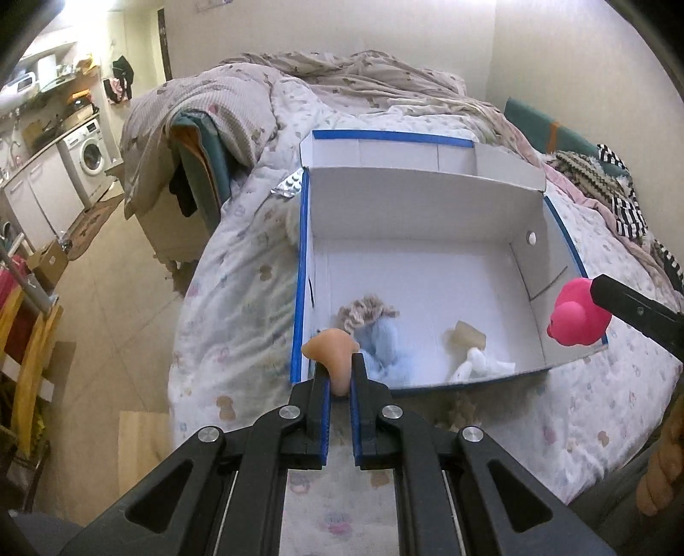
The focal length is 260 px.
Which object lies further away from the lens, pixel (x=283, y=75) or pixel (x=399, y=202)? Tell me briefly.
Pixel (x=283, y=75) lies farther out.

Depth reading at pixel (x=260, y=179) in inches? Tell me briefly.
Maybe 20.3 inches.

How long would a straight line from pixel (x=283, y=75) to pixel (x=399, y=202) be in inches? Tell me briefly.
Straight line: 44.4 inches.

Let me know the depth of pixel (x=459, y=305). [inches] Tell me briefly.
Maybe 12.8 inches.

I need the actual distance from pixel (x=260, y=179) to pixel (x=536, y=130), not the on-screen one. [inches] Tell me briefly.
That's roughly 56.7 inches.

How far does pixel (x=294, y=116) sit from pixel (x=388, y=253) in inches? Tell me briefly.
Somewhere around 25.9 inches.

